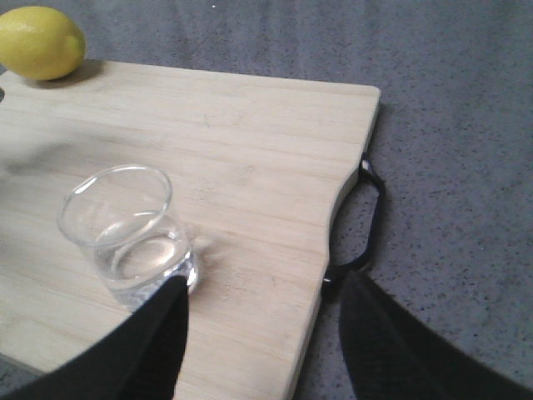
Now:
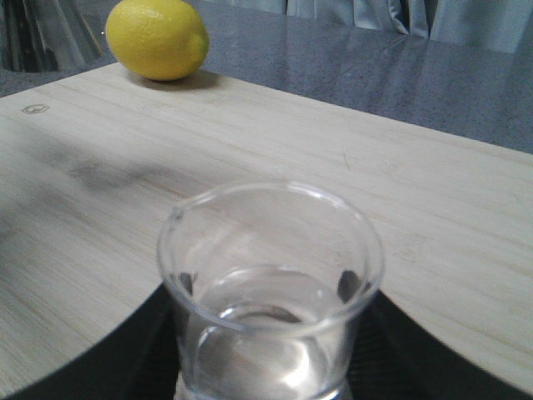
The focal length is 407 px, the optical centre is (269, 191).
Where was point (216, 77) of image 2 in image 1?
[100, 64]
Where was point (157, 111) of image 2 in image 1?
[55, 109]
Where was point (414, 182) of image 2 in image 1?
[253, 126]
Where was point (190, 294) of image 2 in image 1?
[85, 239]
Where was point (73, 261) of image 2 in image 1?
[20, 240]
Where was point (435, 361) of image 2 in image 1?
on the gripper
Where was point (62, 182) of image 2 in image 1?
out of view
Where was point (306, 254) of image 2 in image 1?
[151, 200]
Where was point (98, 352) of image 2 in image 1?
on the gripper
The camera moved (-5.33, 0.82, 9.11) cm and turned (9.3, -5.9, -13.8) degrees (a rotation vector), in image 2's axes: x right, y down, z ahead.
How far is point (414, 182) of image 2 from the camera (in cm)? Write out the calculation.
Match in image 1: (253, 126)
Lens distortion: small
Without the rotation = (253, 126) rotated by (-9.3, 5.9, 13.8) degrees = (303, 195)
Shift in x = 303 - 414 = -111 px
Pixels from centre = 303 - 269 = 34 px
Depth = (focal length · move right - pixels from centre · move ahead) / shift = (407 · (-5.33) - 34 · 9.11) / (-111) = (-2169.31 - 309.74) / (-111) = -2479.05 / (-111) = 22.3 cm
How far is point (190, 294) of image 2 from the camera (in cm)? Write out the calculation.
Match in image 1: (85, 239)
Lens distortion: small
Without the rotation = (85, 239) rotated by (-9.3, 5.9, 13.8) degrees = (116, 264)
Shift in x = 116 - 190 = -74 px
Pixels from centre = 116 - 269 = -153 px
Depth = (focal length · move right - pixels from centre · move ahead) / shift = (407 · (-5.33) - (-153) · 9.11) / (-74) = (-2169.31 - (-1393.83)) / (-74) = -775.48 / (-74) = 10.5 cm
